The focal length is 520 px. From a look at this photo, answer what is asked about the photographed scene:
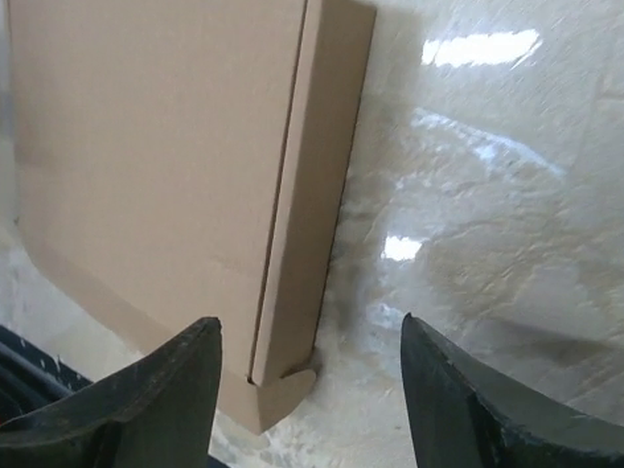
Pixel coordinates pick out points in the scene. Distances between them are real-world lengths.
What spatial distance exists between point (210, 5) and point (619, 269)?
0.144 m

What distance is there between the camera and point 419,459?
0.118 m

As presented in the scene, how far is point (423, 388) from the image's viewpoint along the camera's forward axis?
0.114 meters

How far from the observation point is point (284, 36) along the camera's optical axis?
153 mm

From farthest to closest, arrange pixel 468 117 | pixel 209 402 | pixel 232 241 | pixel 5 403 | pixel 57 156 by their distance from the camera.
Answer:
pixel 5 403, pixel 57 156, pixel 232 241, pixel 468 117, pixel 209 402

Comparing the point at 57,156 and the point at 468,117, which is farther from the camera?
the point at 57,156

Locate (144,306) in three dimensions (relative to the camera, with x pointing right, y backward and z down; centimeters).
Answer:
(-7.3, -22.6, 3.2)

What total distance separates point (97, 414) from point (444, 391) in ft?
0.198

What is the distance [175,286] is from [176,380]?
0.112m

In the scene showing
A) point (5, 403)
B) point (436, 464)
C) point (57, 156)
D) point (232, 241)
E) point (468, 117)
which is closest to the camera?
point (436, 464)

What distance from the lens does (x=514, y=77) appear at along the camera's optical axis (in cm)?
14.4

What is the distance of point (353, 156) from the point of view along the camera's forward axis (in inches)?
7.18

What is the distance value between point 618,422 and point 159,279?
0.169 m

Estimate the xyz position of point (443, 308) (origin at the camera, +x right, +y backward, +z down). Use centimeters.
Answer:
(4.3, -16.8, 2.4)

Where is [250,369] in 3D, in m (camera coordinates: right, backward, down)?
(-0.022, -0.185, 0.049)

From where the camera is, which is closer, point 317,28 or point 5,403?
point 317,28

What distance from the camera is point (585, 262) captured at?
0.138 meters

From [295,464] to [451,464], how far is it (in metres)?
0.151

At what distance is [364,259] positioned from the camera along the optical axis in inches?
7.30

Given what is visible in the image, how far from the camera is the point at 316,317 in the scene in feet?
0.657

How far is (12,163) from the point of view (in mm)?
372

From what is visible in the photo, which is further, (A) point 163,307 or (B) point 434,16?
(A) point 163,307
